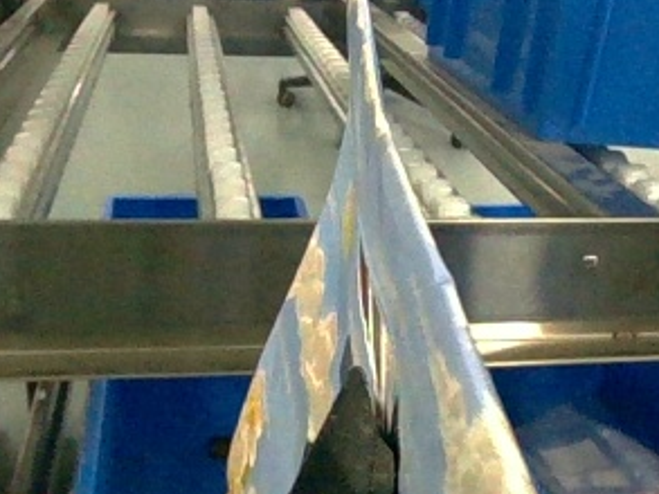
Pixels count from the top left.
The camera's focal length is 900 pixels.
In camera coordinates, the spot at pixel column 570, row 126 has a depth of 70.1 cm.
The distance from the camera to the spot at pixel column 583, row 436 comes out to 126.5 cm.
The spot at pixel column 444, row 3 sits 92.2 cm from the camera.
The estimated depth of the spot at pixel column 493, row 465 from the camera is 7.0 cm.
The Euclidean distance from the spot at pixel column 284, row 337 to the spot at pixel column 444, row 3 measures 82.4 cm.
